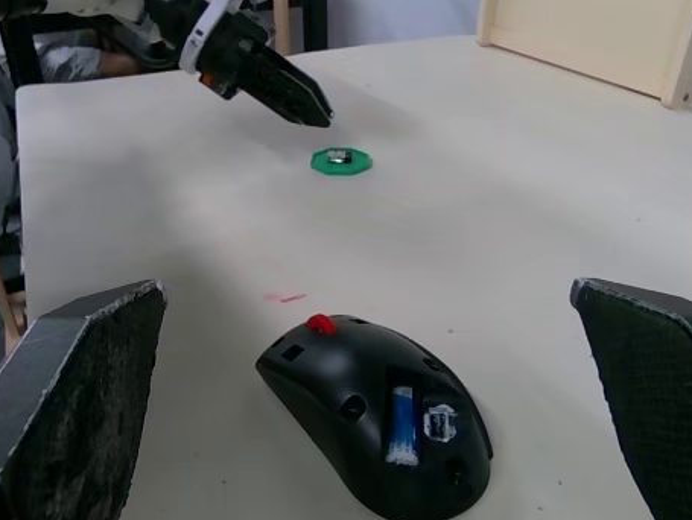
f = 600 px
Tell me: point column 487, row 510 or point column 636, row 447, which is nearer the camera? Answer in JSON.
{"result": "point column 636, row 447"}
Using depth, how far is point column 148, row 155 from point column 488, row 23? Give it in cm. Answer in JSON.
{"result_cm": 52.6}
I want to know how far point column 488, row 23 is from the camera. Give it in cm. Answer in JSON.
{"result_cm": 79.4}
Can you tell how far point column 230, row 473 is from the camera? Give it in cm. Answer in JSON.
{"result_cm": 22.7}
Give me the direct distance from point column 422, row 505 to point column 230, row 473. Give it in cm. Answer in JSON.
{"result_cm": 7.4}
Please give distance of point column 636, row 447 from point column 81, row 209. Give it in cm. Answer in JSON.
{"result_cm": 38.7}
